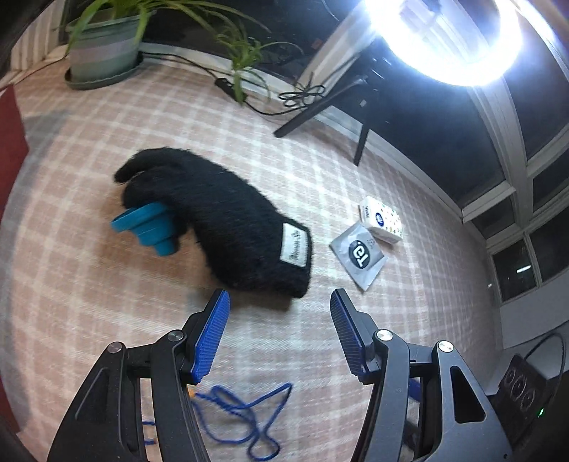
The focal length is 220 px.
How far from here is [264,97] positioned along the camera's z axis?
1.125 ft

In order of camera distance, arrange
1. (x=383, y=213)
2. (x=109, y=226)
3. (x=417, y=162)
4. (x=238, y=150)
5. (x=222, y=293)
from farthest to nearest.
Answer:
(x=417, y=162) > (x=383, y=213) > (x=238, y=150) > (x=109, y=226) > (x=222, y=293)

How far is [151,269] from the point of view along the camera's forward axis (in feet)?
0.492

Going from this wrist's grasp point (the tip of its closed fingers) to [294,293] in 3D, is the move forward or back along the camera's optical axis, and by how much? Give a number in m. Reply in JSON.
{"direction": "forward", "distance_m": 0.052}

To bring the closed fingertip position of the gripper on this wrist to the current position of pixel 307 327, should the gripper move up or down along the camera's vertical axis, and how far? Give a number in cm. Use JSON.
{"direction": "down", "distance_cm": 5.1}

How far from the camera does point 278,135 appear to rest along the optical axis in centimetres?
29.8

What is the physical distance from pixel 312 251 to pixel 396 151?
487 millimetres

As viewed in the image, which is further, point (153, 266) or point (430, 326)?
point (430, 326)

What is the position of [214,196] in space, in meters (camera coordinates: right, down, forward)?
(-0.046, -0.028, 0.149)

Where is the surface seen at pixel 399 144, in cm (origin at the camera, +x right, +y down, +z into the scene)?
(32.6, -25.3, 49.8)

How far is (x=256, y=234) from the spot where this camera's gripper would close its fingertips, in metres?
0.056

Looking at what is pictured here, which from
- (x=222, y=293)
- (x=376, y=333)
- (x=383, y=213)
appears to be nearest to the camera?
(x=376, y=333)

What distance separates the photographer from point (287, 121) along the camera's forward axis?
0.336m

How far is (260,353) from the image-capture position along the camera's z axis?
6.41 inches

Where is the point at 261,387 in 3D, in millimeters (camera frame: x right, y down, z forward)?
(-15, 123, 149)

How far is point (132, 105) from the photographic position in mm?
201

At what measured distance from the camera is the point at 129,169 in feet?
0.419

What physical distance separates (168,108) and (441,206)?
32.04 inches

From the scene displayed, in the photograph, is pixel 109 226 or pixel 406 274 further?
pixel 406 274

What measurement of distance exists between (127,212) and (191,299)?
0.268 ft

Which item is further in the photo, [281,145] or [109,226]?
[281,145]

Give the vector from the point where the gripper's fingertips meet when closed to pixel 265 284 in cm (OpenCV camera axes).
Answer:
(-1.2, 0.3, 3.6)

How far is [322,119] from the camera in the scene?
1.322 feet

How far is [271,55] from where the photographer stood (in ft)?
1.032

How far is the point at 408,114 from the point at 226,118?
17.20 inches

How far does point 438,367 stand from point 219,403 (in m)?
0.152

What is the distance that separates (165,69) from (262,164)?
0.272 m
